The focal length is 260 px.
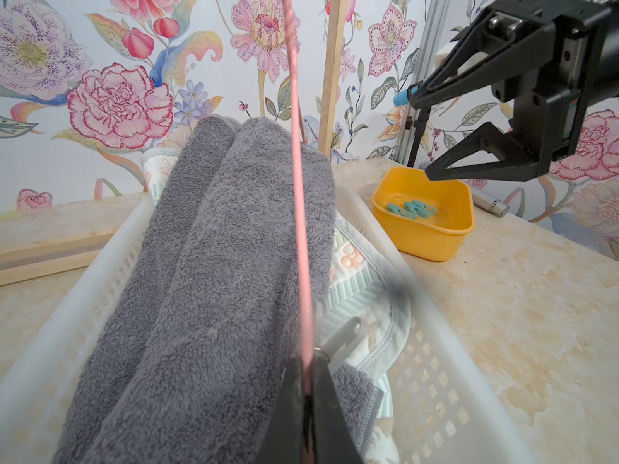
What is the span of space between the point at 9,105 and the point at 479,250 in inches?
30.87

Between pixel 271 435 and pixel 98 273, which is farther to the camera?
pixel 98 273

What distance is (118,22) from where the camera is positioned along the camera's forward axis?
0.399 metres

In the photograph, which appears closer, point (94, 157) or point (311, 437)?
point (311, 437)

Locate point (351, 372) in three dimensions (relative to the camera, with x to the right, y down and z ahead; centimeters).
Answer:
(2.9, 9.1, 18.2)

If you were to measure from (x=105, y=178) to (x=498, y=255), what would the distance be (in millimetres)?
730

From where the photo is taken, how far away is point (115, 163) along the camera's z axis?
484 mm

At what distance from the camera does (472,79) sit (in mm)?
167

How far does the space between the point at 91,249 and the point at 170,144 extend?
25.5cm

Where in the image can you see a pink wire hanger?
[298, 202]

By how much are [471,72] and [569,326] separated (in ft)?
1.184

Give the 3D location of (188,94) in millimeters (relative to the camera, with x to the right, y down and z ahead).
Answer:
(-232, -248, 493)

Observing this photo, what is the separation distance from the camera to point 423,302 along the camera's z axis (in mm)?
206

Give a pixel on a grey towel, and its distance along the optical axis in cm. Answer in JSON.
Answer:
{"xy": [221, 261], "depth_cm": 18.4}

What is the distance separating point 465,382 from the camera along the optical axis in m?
0.161

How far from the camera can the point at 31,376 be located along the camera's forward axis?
0.142 metres

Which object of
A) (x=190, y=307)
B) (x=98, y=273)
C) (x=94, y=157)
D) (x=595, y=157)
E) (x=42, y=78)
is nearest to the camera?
(x=190, y=307)

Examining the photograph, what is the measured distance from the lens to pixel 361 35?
0.626m

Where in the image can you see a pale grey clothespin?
(342, 333)

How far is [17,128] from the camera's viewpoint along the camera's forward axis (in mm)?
396

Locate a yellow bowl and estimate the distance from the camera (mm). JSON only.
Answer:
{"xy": [423, 236], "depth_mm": 404}
